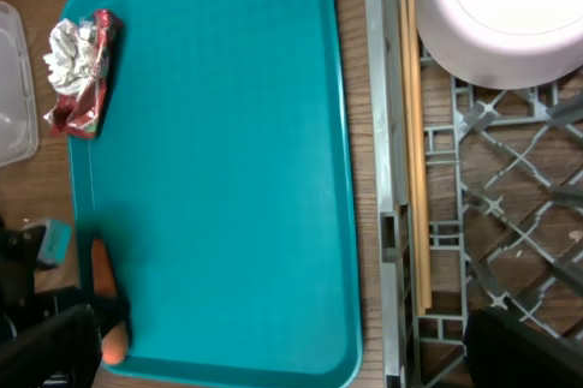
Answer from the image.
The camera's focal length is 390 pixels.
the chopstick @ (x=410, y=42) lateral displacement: Right: 3.6 inches
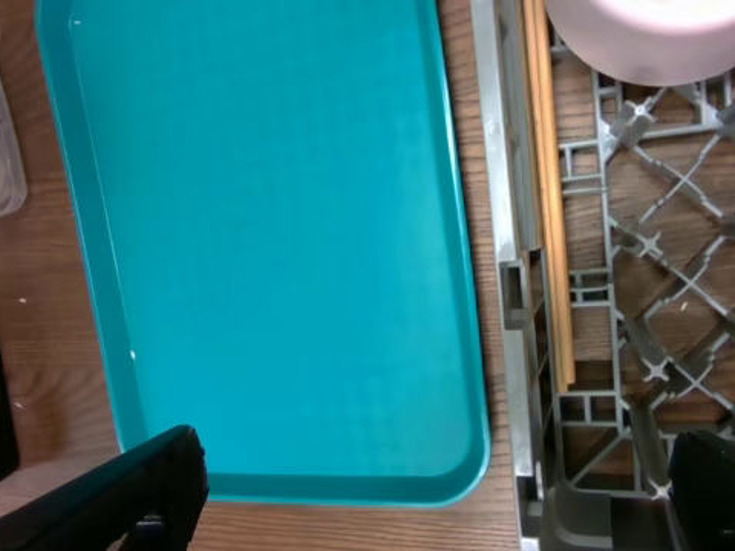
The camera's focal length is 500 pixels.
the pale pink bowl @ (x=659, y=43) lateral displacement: Right: 3.5 inches
